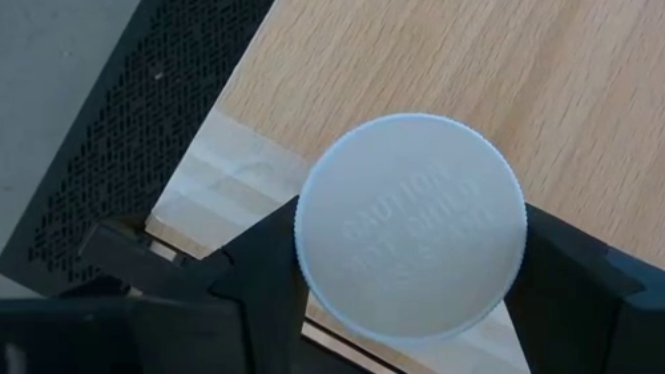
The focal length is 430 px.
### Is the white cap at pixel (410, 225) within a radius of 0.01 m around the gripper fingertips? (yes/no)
No.

